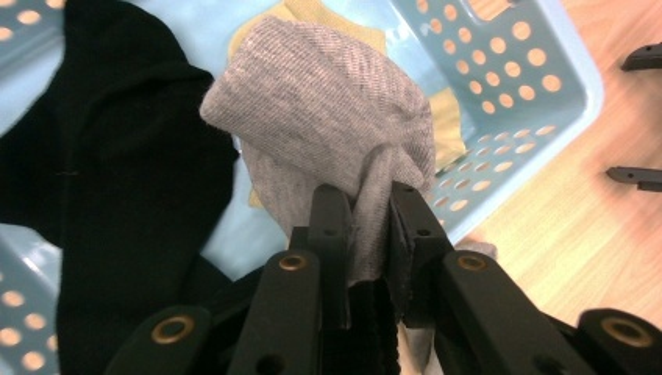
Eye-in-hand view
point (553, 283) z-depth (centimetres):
25.2
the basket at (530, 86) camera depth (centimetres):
17.8
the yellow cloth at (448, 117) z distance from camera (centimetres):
21.4
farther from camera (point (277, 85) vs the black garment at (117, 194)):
black garment at (117, 194)
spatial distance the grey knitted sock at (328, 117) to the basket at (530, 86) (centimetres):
14.0
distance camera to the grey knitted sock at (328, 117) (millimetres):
94
